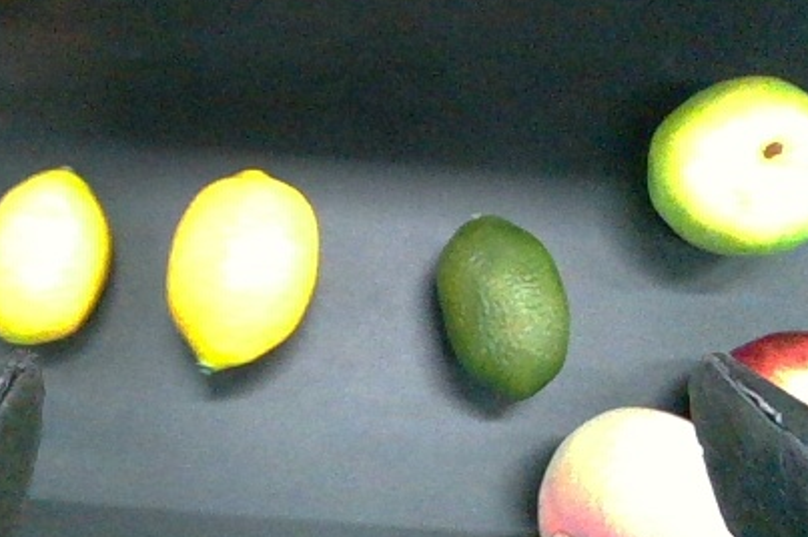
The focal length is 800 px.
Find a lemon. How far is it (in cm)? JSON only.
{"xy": [243, 245], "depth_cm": 31.7}
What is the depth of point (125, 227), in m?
0.374
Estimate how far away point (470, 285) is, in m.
0.323
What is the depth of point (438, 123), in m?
0.401
